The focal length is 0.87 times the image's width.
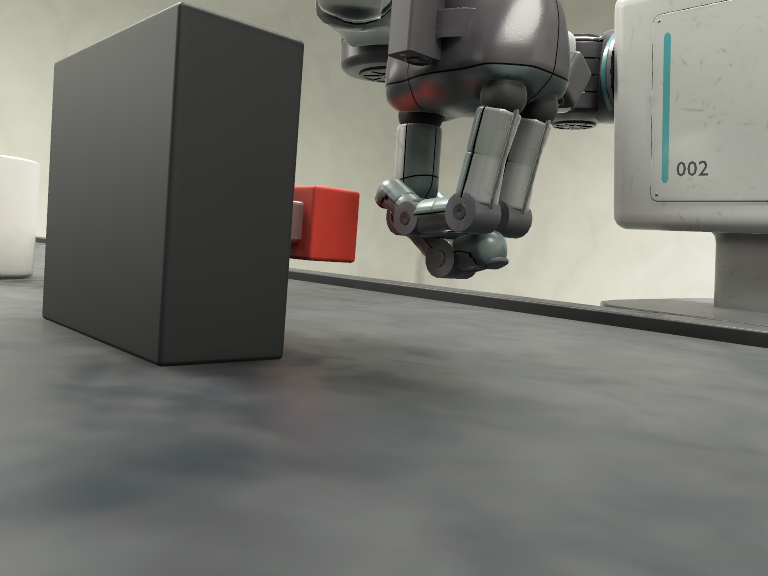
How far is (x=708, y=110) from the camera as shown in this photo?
0.722 meters

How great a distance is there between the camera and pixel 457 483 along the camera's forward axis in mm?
132

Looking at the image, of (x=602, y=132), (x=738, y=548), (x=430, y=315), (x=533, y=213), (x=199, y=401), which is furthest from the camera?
(x=533, y=213)

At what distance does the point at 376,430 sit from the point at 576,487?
5.1 centimetres

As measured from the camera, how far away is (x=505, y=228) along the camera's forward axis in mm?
297

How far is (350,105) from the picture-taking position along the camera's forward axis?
5.353 m

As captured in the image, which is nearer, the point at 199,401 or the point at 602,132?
the point at 199,401

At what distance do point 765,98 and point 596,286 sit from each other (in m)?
4.251

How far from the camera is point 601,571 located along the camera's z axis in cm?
9.9

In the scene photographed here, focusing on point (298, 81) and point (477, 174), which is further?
point (477, 174)

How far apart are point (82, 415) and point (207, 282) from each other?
0.079m

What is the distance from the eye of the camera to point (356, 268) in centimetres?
555.4

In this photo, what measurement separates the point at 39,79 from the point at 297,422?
4.317 metres

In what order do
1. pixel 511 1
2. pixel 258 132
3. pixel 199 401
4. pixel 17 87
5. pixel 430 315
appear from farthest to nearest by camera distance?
pixel 17 87 > pixel 430 315 > pixel 511 1 > pixel 258 132 > pixel 199 401

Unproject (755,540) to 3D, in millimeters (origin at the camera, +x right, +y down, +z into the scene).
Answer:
(64, 43, 115)

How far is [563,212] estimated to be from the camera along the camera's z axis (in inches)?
196.19

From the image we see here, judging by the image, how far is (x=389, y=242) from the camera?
5778mm

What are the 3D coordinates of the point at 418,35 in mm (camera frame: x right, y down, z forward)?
(14, -104, 276)

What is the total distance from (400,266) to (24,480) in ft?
18.981

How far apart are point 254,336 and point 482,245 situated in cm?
10.8

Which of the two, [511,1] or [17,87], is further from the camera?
[17,87]

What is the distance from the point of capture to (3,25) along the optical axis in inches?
144.83

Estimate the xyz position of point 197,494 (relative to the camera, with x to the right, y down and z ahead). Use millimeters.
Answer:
(-32, 36, 116)
